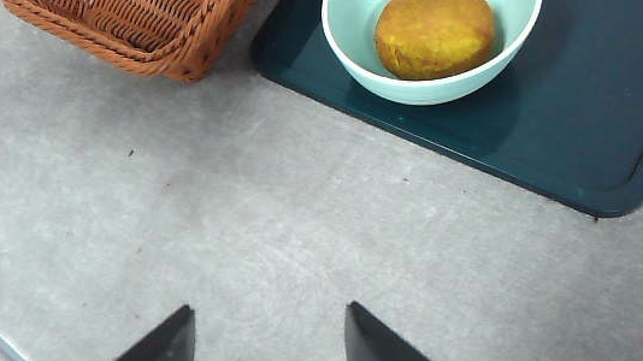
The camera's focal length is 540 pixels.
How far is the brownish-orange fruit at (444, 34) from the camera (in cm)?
30.4
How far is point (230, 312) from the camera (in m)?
0.33
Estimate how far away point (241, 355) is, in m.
0.32
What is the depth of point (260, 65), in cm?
39.4
